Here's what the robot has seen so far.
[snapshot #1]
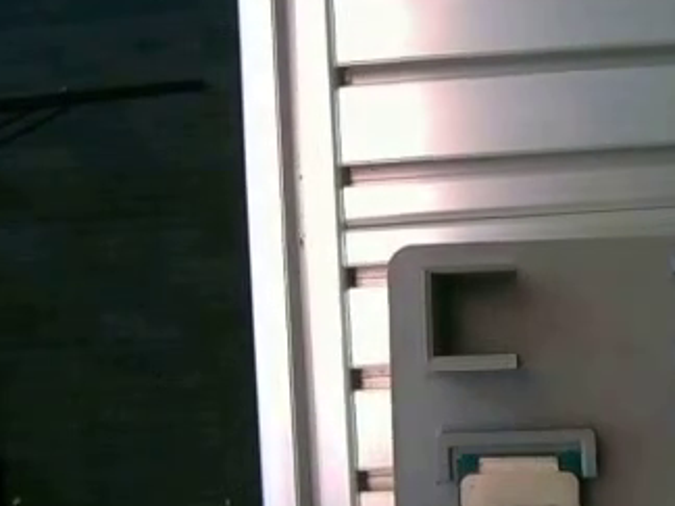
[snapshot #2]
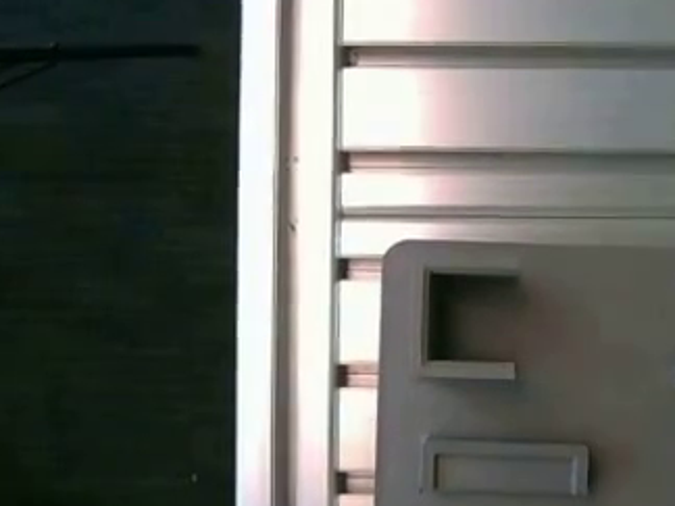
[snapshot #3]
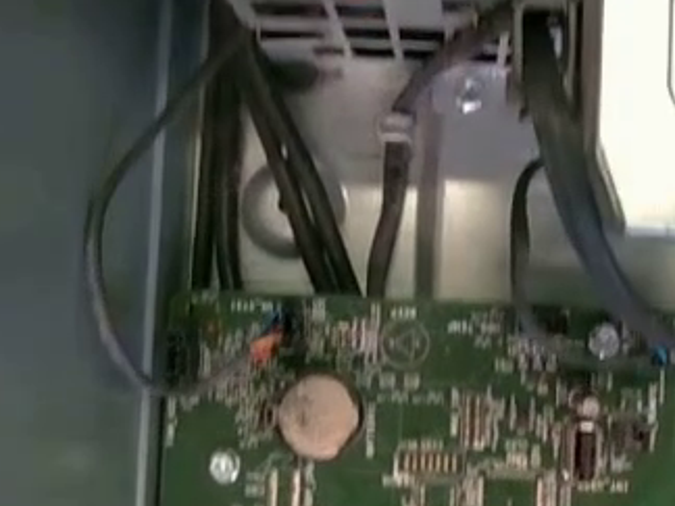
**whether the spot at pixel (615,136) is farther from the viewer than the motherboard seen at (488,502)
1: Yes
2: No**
2

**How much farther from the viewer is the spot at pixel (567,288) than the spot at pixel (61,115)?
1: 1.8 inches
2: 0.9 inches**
1

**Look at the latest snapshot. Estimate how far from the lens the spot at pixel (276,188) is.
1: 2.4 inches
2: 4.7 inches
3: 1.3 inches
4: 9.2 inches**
4

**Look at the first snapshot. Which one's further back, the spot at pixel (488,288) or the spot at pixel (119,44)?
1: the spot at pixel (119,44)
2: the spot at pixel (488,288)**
1

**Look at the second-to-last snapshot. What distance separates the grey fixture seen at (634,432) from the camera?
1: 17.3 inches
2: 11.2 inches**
2

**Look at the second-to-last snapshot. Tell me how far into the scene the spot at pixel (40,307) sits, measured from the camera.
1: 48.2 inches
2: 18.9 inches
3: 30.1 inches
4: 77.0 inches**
1

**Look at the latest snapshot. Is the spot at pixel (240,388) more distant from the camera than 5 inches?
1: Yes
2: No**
1

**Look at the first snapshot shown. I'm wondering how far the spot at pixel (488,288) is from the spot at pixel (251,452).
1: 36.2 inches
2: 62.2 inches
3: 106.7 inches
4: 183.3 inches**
1

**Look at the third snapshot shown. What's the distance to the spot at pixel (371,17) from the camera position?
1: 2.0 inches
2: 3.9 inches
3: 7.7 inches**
3

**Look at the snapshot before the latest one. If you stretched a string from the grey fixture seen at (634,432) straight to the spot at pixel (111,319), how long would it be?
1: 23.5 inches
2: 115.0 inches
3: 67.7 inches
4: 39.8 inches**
4

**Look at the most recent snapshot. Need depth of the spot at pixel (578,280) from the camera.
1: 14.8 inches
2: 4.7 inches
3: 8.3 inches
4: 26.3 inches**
3

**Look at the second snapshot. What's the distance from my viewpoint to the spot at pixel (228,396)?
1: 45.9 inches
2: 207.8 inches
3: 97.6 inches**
1

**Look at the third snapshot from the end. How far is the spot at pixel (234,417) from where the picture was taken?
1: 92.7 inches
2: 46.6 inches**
2

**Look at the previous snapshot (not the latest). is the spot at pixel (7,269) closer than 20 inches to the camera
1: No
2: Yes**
1

